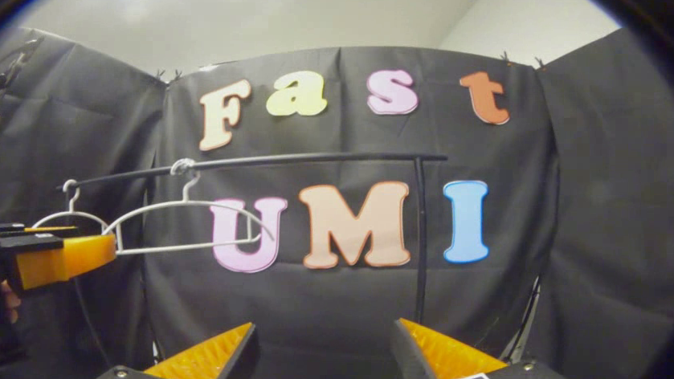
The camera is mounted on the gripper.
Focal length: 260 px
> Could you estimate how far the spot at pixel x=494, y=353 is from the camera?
77.7 centimetres.
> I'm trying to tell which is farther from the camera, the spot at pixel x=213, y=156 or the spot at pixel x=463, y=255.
The spot at pixel x=213, y=156.
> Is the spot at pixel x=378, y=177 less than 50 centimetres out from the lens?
No.
